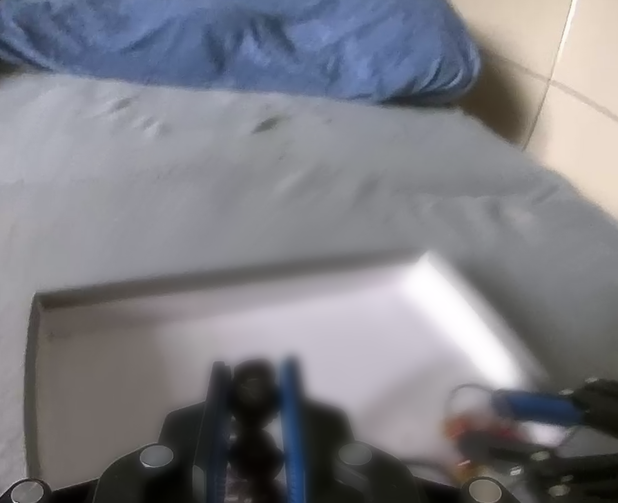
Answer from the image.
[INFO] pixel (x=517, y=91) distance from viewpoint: 146.7 centimeters
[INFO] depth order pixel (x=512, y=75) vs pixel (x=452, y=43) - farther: pixel (x=512, y=75)
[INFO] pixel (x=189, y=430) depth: 8.7 centimeters
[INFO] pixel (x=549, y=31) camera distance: 125.9 centimeters
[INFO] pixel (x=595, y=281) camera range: 46.4 centimeters
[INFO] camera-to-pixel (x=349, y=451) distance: 7.9 centimeters
